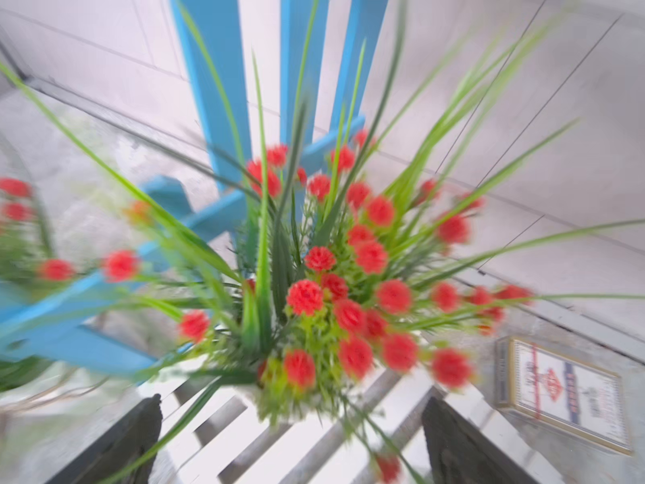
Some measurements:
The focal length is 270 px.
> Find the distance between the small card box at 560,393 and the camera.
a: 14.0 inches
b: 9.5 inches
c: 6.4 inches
b
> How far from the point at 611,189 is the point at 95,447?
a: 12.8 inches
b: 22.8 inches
a
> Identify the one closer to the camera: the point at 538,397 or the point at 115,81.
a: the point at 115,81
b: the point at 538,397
b
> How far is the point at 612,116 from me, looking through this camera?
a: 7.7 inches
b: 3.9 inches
a
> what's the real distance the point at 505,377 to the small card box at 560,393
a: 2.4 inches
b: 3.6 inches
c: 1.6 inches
c
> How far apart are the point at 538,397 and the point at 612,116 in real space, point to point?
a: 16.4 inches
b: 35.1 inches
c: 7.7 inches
c
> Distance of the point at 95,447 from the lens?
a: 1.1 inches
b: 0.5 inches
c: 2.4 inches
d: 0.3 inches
c
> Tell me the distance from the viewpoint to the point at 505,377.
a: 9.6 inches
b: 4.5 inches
a
